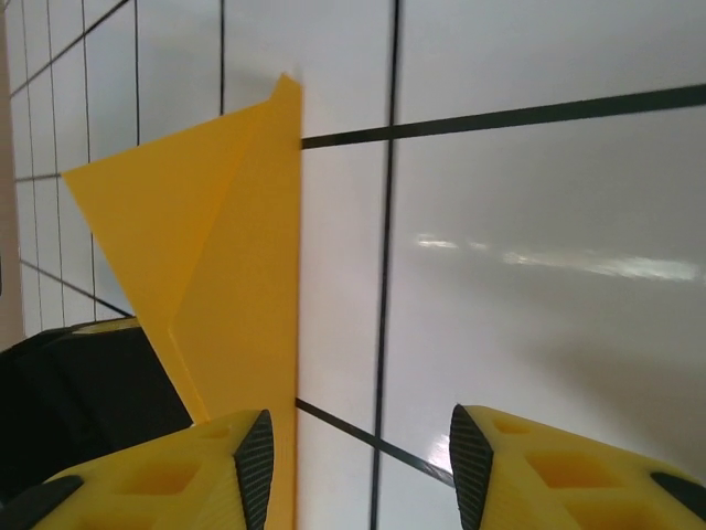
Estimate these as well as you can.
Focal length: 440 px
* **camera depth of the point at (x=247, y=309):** 153 millimetres
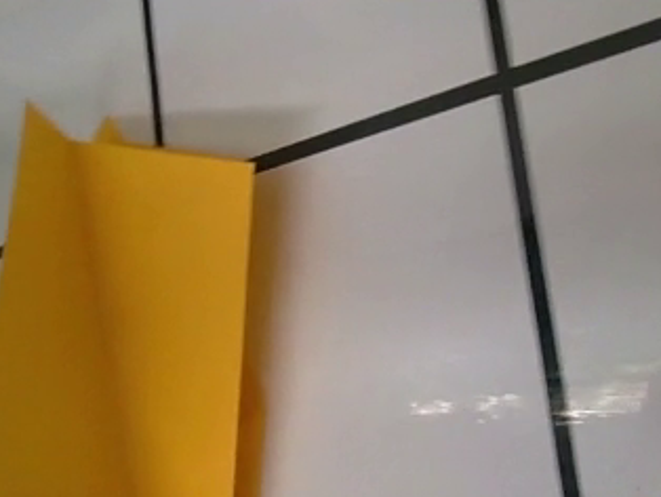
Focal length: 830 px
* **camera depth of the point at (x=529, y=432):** 151 millimetres
